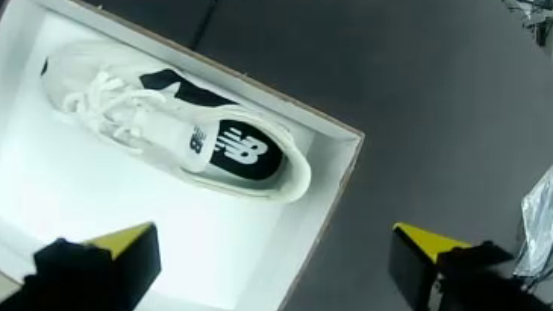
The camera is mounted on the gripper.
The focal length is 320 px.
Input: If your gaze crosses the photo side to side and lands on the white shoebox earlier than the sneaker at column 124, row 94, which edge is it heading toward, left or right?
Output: right
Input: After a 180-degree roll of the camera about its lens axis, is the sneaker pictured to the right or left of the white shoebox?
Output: left
